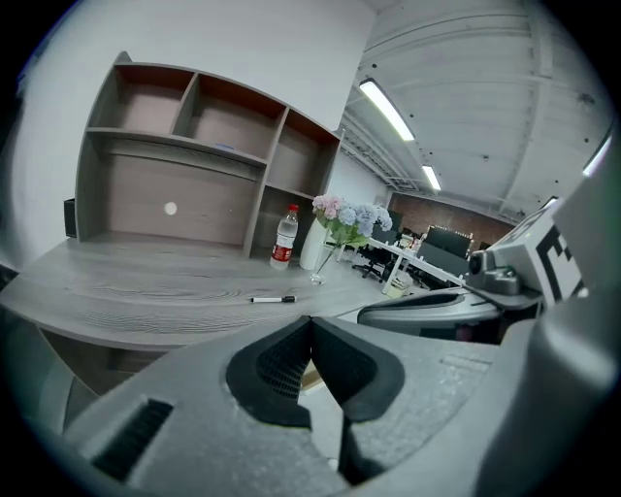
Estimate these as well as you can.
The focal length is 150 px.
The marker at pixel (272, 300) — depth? 332 millimetres
